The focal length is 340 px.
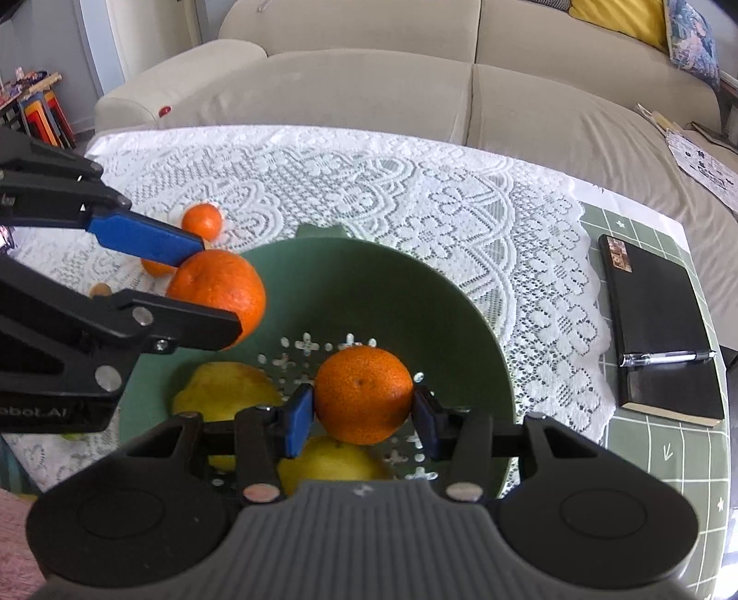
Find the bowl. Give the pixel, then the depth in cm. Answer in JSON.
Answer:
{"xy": [461, 300], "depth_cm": 17.8}

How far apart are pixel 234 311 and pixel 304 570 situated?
0.111m

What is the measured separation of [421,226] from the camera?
0.336m

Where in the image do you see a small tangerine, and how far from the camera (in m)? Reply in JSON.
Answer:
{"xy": [202, 220], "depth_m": 0.307}

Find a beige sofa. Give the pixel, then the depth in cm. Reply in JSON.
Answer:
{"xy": [415, 88], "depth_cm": 61.1}

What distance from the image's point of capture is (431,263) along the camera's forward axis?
0.304 m

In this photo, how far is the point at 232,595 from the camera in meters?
0.031

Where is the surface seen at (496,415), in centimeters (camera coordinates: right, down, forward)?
(6.3, 4.9, 15.0)

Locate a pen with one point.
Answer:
[664,358]

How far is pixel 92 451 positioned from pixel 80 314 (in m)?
0.229

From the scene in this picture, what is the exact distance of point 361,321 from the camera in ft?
0.781

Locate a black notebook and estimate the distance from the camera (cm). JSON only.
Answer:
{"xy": [655, 323], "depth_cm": 24.2}

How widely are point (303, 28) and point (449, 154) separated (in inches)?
38.03

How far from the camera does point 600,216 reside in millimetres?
358

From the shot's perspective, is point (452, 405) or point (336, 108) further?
point (336, 108)

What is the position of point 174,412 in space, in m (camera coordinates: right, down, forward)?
(-0.107, 0.058, 0.170)

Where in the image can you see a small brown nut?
(100, 290)

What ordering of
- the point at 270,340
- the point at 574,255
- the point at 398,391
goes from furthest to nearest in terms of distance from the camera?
the point at 574,255
the point at 270,340
the point at 398,391

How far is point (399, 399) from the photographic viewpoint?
13.6 centimetres

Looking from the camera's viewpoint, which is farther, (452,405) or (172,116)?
(172,116)

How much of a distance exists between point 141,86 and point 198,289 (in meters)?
1.018

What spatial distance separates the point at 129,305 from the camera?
3.35 inches

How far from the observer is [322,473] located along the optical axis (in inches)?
5.82
